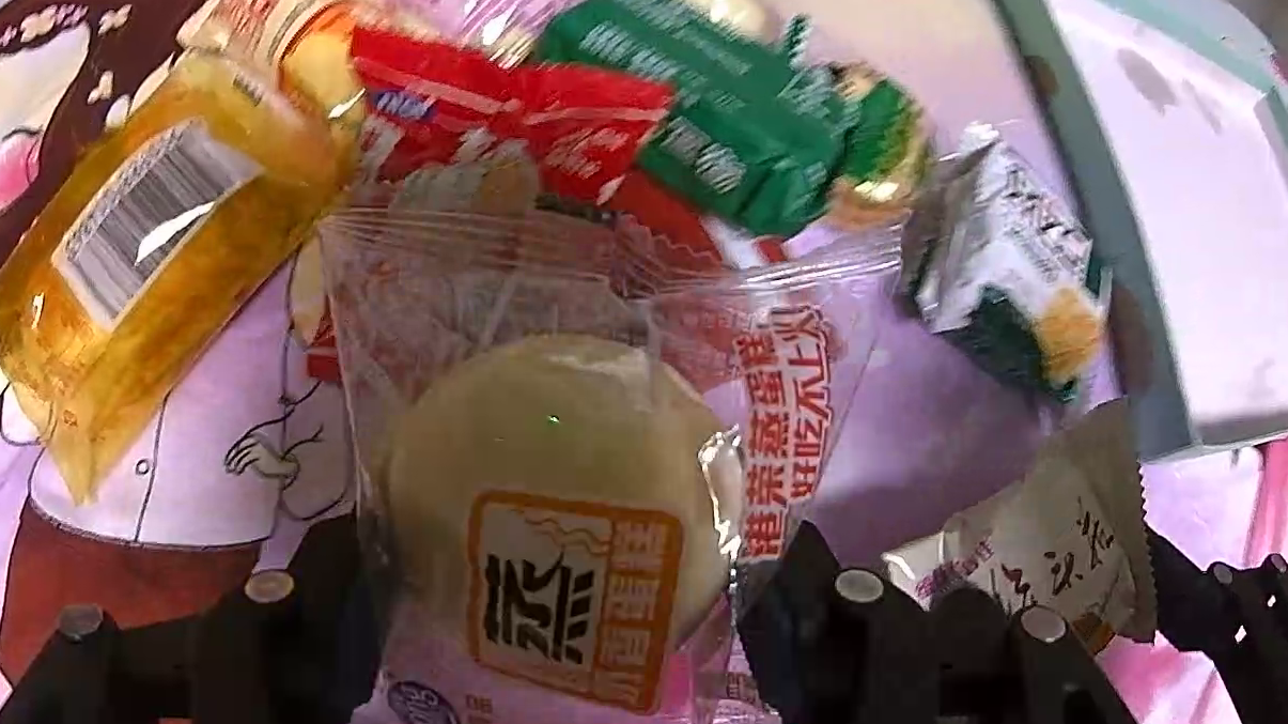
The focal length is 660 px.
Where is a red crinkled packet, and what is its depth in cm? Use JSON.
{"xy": [461, 131], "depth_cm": 13.1}
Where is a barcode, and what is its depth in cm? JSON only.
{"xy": [158, 199], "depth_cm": 12.4}
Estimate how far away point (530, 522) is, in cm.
7.4
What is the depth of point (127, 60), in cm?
18.4
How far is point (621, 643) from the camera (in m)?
0.074
